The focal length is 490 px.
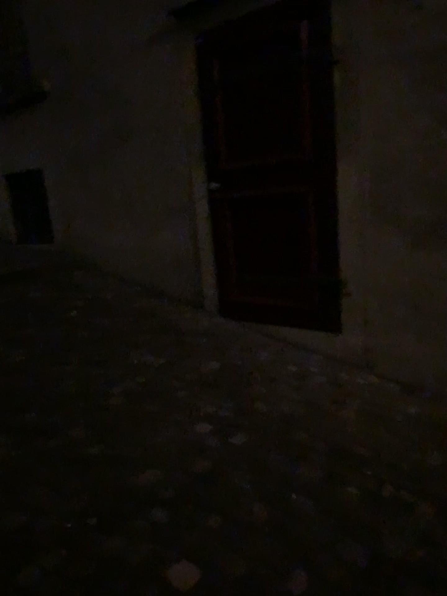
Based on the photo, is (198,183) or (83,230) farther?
(83,230)

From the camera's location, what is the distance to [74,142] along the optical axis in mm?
4375

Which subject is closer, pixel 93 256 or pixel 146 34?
pixel 146 34

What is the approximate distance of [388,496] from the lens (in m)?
1.98

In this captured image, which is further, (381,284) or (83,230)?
(83,230)

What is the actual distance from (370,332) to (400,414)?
0.54m

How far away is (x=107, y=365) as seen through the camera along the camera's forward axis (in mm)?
2818

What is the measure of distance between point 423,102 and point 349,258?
91 centimetres

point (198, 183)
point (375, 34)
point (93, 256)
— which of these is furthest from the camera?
point (93, 256)

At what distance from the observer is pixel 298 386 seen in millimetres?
2762

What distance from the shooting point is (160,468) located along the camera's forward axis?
1979 millimetres

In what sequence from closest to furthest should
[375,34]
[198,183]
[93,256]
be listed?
[375,34]
[198,183]
[93,256]

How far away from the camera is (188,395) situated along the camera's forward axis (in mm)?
2584

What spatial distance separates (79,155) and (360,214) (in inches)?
108

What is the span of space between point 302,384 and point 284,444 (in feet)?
1.97

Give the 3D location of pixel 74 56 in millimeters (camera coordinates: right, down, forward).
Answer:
(-1261, -2007, 4137)

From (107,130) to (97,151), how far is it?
0.22 metres

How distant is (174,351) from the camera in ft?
10.1

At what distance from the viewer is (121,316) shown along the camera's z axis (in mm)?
3549

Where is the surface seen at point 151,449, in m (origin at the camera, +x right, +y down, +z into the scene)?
(-0.31, 0.68, 2.09)

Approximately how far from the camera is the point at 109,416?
2.31 m

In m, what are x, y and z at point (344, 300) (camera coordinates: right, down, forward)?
(0.74, 0.05, 2.96)

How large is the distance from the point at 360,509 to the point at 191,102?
276 centimetres
